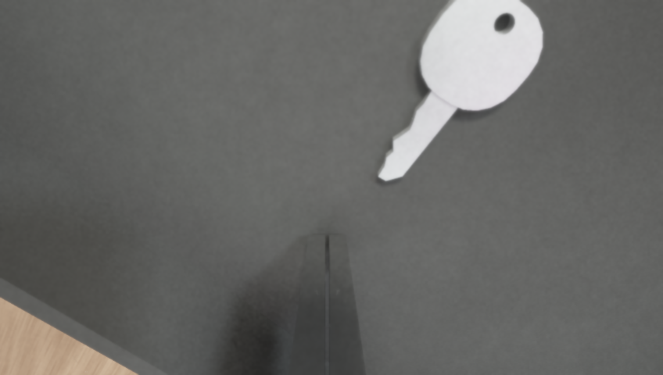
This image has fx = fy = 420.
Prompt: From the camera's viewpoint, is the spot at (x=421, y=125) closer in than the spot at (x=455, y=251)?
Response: yes

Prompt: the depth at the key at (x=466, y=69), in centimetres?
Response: 8.4 cm

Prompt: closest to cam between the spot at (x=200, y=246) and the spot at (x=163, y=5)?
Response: the spot at (x=163, y=5)

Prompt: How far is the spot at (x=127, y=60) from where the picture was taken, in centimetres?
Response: 8.7 cm

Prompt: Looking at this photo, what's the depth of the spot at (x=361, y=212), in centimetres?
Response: 10.6 cm

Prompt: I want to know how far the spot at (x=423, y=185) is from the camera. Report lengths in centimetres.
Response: 10.2 cm

